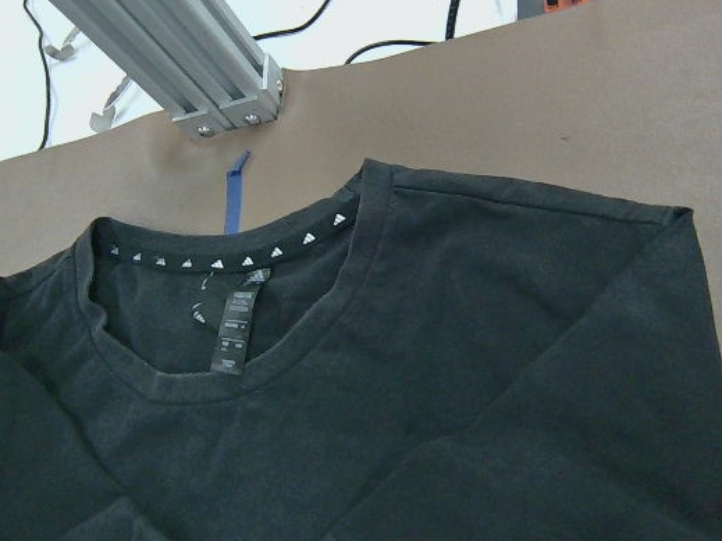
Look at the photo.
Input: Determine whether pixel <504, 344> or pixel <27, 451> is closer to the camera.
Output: Pixel <504, 344>
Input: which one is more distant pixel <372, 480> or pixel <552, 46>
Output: Pixel <552, 46>
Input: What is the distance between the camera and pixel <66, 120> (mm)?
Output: 649mm
